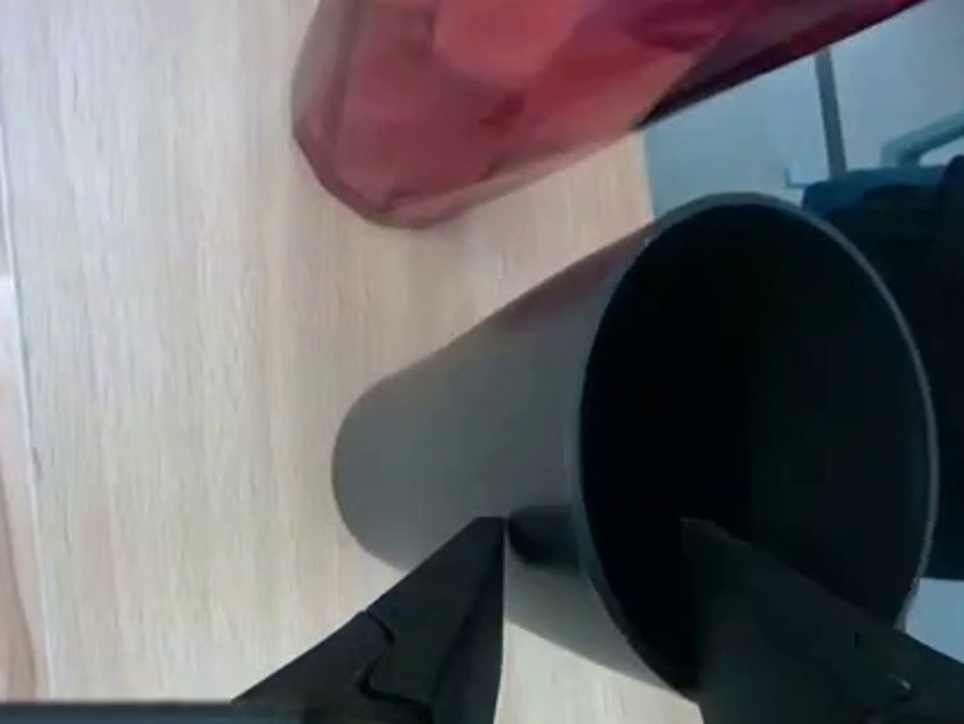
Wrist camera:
sideways move to the black cup ... 2.0 cm right
the black cup ahead of fingertips along the approach axis ... 4.4 cm
tool-frame up/down offset to the black cup ... 1.3 cm up
